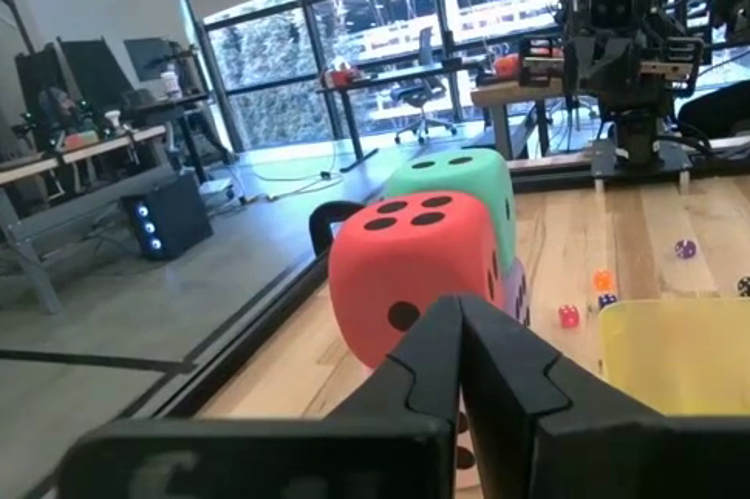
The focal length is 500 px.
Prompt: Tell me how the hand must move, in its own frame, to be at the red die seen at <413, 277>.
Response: left 0.5in, then down 1.9in, then forward 4.7in

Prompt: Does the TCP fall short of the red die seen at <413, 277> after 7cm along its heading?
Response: yes

